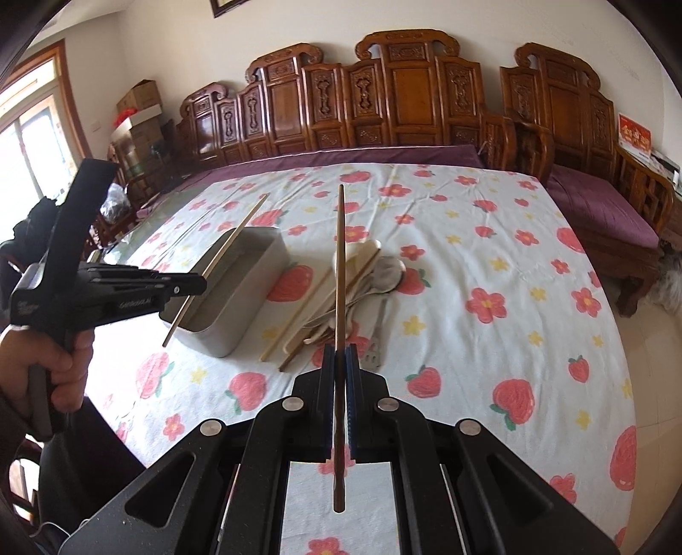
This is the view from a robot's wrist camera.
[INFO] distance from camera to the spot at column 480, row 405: 20 centimeters.
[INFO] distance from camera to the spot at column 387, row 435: 7 centimeters.
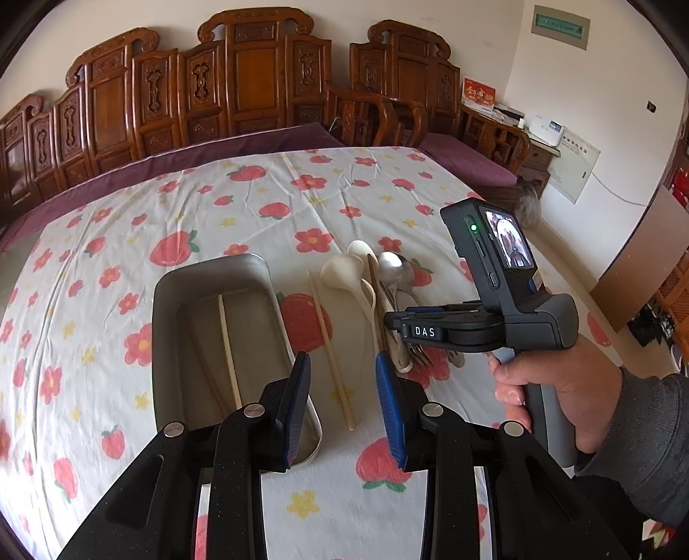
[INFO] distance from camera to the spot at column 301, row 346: 26 centimeters.
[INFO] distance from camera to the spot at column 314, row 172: 53 centimeters.
